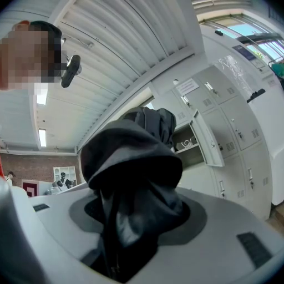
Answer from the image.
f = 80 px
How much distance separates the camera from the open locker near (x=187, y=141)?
approximately 32.2 inches
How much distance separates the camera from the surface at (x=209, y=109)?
approximately 24.8 inches
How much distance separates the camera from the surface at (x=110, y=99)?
approximately 77.8 inches
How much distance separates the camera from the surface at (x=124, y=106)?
approximately 76.5 inches
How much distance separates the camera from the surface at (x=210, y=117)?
approximately 24.7 inches
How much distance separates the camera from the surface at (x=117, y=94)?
approximately 74.9 inches
